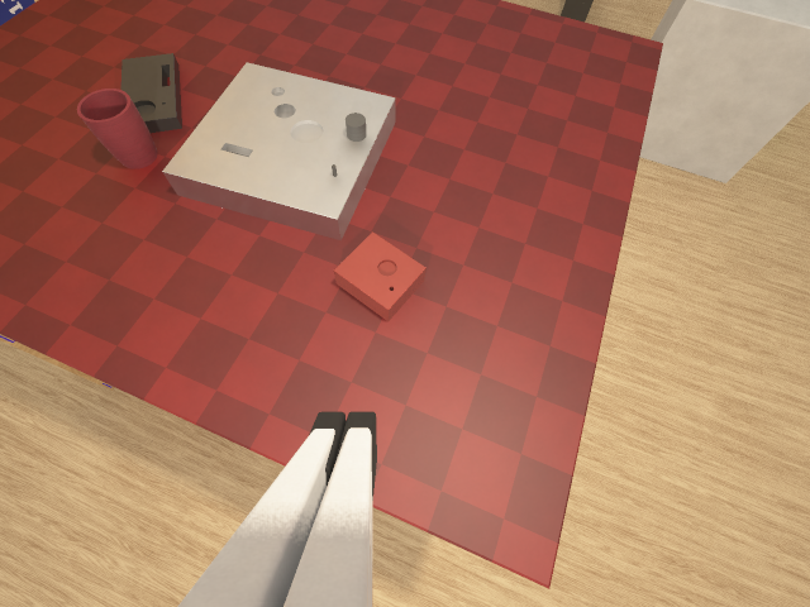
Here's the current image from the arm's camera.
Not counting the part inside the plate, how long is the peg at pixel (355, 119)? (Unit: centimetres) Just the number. 2
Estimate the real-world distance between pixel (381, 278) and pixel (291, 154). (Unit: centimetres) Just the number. 19
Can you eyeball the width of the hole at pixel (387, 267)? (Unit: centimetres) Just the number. 2
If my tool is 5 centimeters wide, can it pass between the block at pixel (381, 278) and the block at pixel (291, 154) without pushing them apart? No
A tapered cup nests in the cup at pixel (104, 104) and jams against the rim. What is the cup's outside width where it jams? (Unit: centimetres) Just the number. 5
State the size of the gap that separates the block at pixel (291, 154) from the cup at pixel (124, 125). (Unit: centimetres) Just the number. 5
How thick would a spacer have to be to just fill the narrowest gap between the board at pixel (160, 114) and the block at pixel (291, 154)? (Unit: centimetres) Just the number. 5
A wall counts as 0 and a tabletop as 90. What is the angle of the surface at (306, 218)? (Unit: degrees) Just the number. 1
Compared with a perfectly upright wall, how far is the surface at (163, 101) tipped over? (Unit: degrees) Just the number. 90
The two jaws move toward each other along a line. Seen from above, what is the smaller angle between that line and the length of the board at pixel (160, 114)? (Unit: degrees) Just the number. 75
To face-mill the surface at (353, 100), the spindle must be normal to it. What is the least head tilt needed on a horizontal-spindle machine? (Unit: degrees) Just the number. 90
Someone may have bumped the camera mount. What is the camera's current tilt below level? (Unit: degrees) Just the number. 63
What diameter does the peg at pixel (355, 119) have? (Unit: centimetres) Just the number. 2
